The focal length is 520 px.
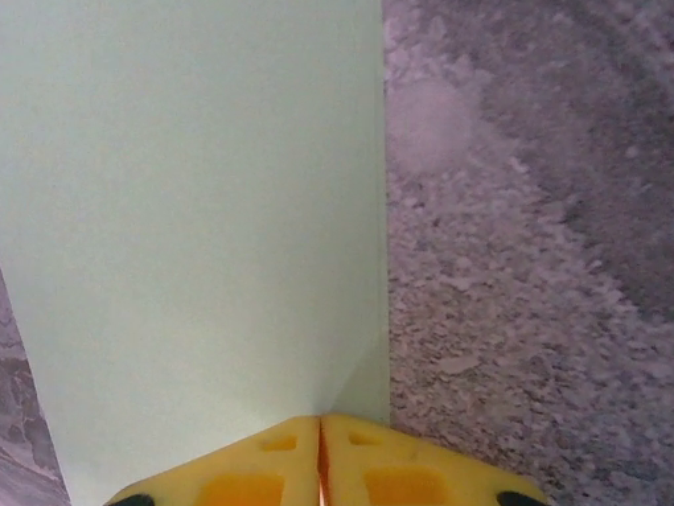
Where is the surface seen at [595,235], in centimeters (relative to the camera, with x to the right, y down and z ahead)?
(3.1, -0.2, 6.2)

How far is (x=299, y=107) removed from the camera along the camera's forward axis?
74 millimetres

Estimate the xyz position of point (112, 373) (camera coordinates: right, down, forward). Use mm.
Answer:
(-53, 28, 120)

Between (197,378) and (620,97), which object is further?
(197,378)

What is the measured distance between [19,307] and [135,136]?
71 millimetres

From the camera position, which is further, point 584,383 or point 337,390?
point 337,390

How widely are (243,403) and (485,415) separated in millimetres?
47

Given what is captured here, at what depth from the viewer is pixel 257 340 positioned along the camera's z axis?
0.308 ft

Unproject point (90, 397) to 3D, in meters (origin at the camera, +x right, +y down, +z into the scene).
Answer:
(-0.062, 0.036, 0.128)

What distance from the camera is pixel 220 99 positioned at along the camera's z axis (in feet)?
0.263

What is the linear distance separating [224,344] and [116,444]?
0.057 m

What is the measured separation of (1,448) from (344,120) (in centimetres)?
16.8

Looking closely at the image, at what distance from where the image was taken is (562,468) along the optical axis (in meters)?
0.074

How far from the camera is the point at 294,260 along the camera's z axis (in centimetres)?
8.4

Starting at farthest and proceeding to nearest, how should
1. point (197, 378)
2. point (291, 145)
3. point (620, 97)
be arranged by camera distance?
1. point (197, 378)
2. point (291, 145)
3. point (620, 97)

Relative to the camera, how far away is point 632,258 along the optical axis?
0.200ft

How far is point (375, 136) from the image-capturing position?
0.231 feet

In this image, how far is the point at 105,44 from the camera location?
0.088 meters

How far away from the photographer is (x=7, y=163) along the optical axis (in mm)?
113

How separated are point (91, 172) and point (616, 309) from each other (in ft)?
0.305

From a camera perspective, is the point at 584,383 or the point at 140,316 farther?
the point at 140,316

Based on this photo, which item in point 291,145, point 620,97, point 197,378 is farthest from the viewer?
point 197,378
